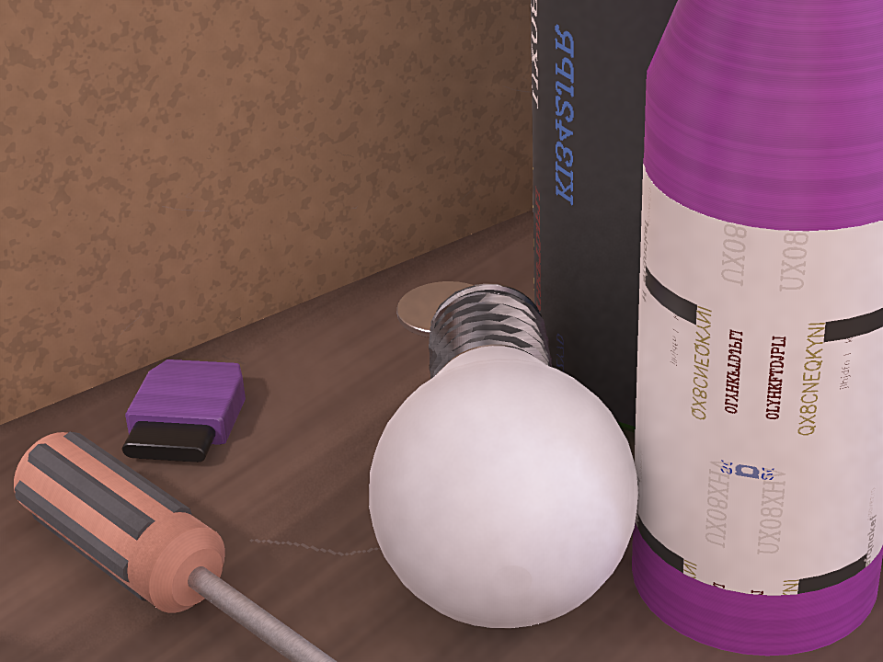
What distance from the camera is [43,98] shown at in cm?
34.3

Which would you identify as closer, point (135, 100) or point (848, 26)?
point (848, 26)

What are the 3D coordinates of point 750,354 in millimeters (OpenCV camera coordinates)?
(51, 4, 264)

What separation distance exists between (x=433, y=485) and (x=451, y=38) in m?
0.160

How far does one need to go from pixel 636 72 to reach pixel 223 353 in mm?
136

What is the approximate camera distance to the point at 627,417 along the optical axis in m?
0.352

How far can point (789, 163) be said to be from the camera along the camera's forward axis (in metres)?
0.244

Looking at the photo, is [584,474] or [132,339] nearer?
[584,474]

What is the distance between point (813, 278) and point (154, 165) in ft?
0.561

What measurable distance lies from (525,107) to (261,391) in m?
0.112

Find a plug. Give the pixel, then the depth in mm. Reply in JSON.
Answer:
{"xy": [184, 410], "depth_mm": 360}

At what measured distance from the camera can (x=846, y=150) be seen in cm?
24.2

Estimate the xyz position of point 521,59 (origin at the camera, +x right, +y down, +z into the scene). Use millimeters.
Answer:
(21, -72, 423)

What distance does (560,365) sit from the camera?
361 mm

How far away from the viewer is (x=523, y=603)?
0.934ft

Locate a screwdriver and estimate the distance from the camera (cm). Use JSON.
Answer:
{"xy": [139, 535], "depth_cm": 30.7}

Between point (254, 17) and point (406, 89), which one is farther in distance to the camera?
point (406, 89)

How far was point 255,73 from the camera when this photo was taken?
374mm

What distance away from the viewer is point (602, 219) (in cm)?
33.0
